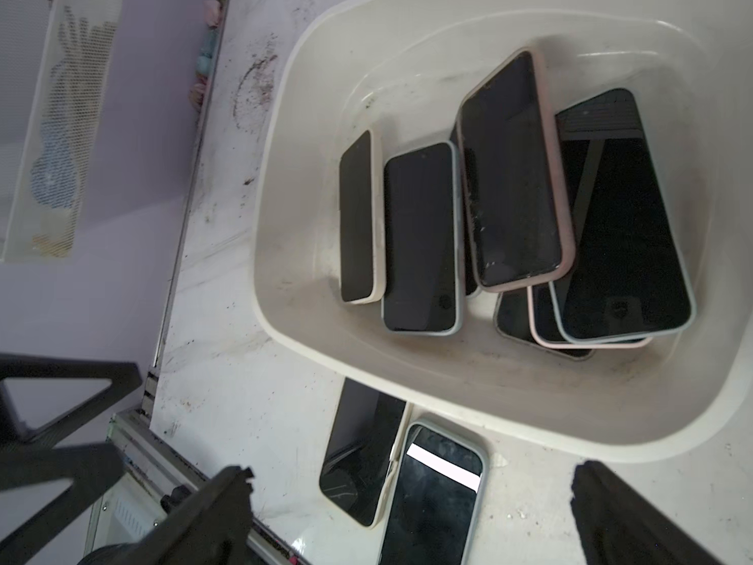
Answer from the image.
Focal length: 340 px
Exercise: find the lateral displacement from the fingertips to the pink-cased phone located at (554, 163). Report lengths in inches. Looks like 3.7 inches to the right.
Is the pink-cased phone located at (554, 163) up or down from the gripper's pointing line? Move up.
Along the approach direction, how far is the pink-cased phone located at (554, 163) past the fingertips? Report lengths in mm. 170 millimeters.
